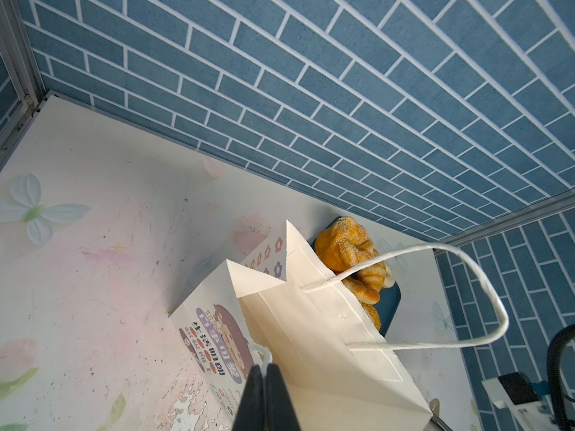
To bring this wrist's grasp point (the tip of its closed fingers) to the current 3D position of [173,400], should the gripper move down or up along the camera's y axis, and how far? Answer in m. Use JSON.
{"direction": "down", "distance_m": 0.203}

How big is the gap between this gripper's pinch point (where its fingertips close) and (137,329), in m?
0.36

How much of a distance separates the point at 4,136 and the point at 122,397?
1.454 feet

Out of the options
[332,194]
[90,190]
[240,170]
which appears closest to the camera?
[90,190]

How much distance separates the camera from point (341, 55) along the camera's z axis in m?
0.44

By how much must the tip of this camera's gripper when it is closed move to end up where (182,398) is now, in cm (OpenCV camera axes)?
(-15.2, 20.6, 25.1)

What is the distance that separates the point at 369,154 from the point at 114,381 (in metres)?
0.64

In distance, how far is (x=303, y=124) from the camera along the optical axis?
21.31 inches

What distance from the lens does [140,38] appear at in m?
0.41

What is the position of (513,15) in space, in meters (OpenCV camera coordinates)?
(0.321, -0.266, 0.405)

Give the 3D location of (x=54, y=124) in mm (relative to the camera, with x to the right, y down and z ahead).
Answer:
(-434, -158, 422)

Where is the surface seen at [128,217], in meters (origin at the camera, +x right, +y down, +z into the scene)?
(-0.290, 0.003, 0.415)

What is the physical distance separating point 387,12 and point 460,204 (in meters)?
0.58

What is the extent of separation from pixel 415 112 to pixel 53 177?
67.8cm

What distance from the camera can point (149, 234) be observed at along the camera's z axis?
42.1 centimetres

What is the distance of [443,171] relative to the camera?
659mm

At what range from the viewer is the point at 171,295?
15.47 inches

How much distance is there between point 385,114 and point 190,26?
386 millimetres

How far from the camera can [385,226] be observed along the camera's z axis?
837 mm

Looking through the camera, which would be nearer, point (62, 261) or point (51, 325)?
point (51, 325)

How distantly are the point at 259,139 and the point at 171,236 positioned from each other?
0.926 feet

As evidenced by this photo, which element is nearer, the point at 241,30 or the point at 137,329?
the point at 137,329

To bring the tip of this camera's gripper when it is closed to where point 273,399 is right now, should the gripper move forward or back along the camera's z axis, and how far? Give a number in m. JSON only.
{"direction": "back", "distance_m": 0.020}

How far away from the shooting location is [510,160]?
63.3cm

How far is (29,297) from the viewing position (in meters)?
0.29

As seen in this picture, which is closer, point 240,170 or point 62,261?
point 62,261

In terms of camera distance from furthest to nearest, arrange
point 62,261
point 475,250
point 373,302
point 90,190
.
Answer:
point 475,250, point 373,302, point 90,190, point 62,261
